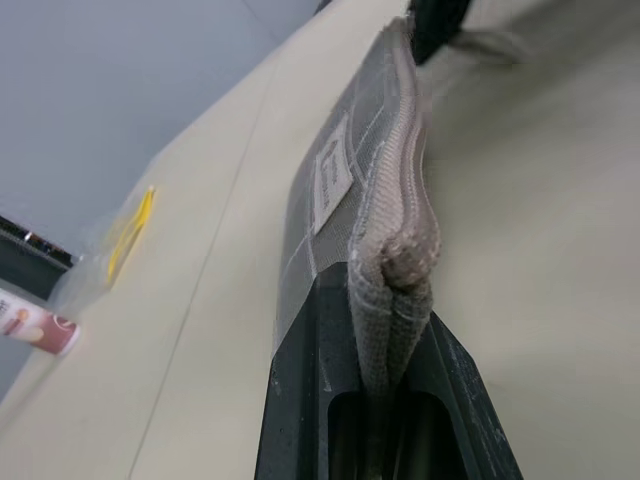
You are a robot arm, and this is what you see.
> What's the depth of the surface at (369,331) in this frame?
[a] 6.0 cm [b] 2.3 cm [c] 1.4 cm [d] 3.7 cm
[a]
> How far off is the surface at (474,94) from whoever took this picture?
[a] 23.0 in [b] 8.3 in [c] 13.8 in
[b]
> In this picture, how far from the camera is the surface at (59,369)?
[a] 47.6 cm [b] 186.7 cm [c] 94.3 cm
[a]
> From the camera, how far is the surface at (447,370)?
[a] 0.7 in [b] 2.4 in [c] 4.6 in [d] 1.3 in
[b]
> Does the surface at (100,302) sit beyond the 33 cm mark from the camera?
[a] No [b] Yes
[b]
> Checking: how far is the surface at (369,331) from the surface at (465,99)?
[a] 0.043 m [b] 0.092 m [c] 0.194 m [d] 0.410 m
[c]
